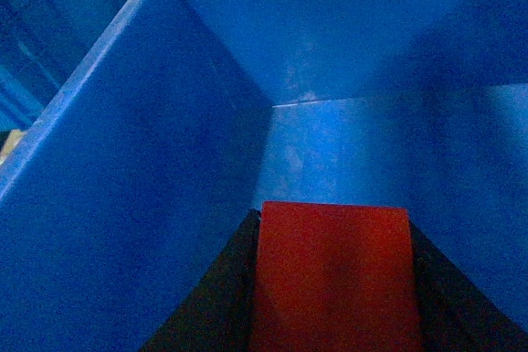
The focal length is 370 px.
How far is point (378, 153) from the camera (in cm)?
34.2
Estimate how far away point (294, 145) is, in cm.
37.3
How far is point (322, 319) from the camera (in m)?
0.07
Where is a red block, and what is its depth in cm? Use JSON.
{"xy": [335, 272], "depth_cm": 7.7}
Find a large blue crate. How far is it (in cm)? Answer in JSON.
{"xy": [51, 11], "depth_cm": 52.2}
